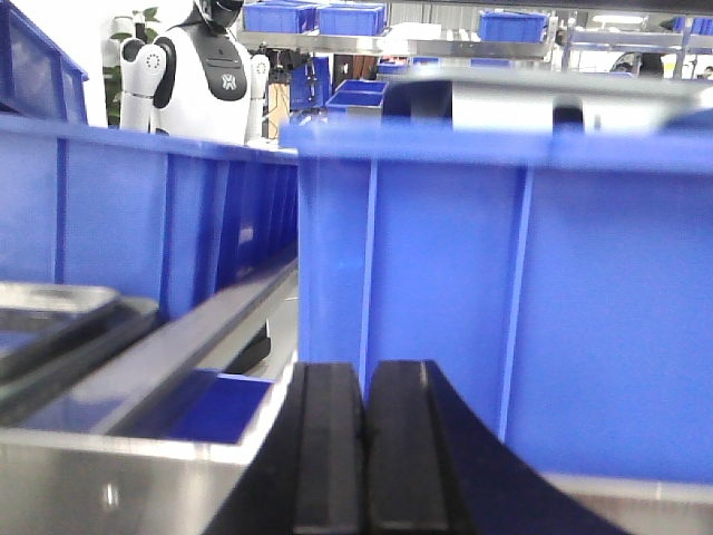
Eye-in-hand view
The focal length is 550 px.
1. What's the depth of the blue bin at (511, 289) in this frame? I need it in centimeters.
24.4 cm
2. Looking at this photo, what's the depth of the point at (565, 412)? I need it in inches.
10.1 in
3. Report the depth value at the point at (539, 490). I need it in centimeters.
7.4 cm
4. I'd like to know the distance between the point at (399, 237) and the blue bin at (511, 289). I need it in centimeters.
5.5 cm
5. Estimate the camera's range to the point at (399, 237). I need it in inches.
9.8 in
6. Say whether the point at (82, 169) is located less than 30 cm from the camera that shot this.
no
